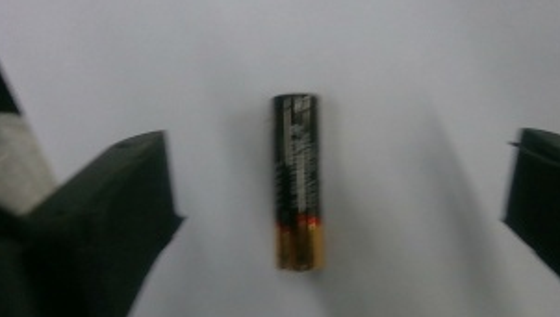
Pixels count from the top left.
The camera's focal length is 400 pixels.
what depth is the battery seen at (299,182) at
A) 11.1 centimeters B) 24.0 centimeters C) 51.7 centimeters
A)
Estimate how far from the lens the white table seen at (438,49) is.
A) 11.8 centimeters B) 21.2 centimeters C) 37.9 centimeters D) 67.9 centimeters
A)
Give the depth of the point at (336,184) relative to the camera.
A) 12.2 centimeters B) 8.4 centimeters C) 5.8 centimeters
A)
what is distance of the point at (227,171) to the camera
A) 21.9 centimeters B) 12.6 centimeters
B)
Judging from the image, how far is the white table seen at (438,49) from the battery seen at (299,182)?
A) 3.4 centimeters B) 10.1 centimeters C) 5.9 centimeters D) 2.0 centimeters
C)
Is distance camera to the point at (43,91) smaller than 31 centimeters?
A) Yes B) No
A)
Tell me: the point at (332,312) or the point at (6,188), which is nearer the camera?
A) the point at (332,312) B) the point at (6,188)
A)
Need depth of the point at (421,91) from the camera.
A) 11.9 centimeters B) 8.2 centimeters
A)
